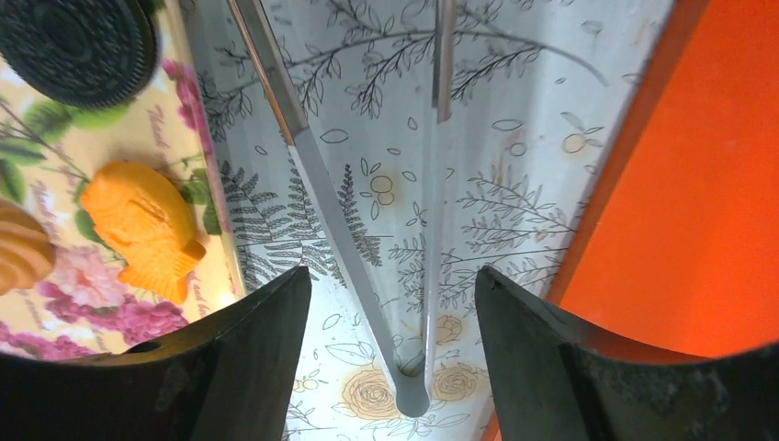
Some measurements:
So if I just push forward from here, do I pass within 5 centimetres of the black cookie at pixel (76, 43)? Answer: no
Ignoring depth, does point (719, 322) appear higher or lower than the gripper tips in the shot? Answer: Point (719, 322) is lower in the shot.
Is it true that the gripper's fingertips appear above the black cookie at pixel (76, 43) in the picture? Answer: No.
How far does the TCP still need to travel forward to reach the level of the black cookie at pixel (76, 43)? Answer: 4.1 centimetres or so.
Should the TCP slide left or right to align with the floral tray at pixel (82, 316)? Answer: Easy: left.
